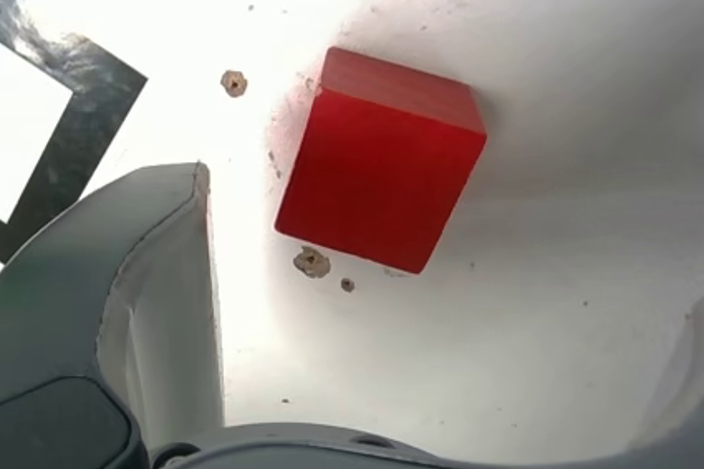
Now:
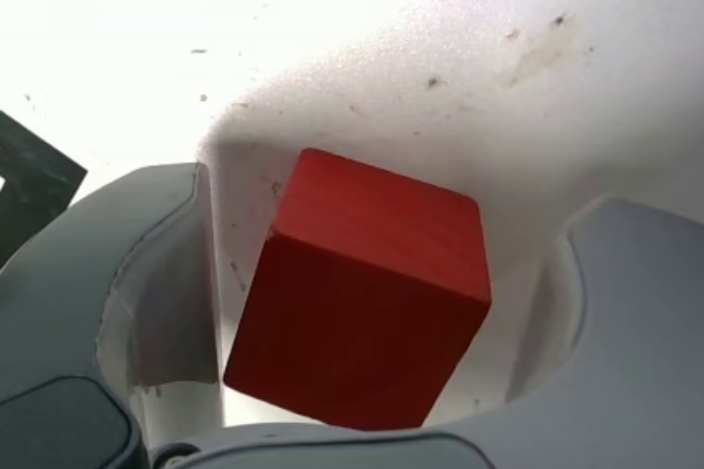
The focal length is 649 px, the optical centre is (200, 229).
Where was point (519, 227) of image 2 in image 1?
[506, 104]
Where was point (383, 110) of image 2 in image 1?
[397, 9]
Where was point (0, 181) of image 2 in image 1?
[68, 93]
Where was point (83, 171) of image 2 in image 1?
[144, 79]
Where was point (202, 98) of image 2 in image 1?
[249, 7]
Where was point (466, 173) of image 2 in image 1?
[463, 59]
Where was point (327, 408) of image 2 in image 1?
[364, 240]
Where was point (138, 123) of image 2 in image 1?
[193, 32]
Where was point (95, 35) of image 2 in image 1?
out of view
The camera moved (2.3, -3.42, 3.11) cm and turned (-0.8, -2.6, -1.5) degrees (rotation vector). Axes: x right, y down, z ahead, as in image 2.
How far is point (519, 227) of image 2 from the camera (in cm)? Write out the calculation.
Match in image 1: (506, 104)
Lens distortion: small
Corrected for the turn = (506, 104) rotated by (0.8, 2.6, 1.5) degrees = (547, 100)
Shift in y = 100 - 227 = -127 px
Pixels from centre = 100 - 229 = -129 px
Depth = (focal length * move down - pixels from centre * move ahead) / shift = (649 * (-3.42) - (-129) * 3.11) / (-127) = (-2219.58 - (-401.19)) / (-127) = -1818.39 / (-127) = 14.3 cm
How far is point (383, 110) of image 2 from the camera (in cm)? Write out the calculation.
Match in image 1: (397, 9)
Lens distortion: small
Corrected for the turn = (397, 9) rotated by (0.8, 2.6, 1.5) degrees = (437, 1)
Shift in y = 1 - 110 = -109 px
Pixels from centre = 1 - 229 = -228 px
Depth = (focal length * move down - pixels from centre * move ahead) / shift = (649 * (-3.42) - (-228) * 3.11) / (-109) = (-2219.58 - (-709.08)) / (-109) = -1510.5 / (-109) = 13.9 cm
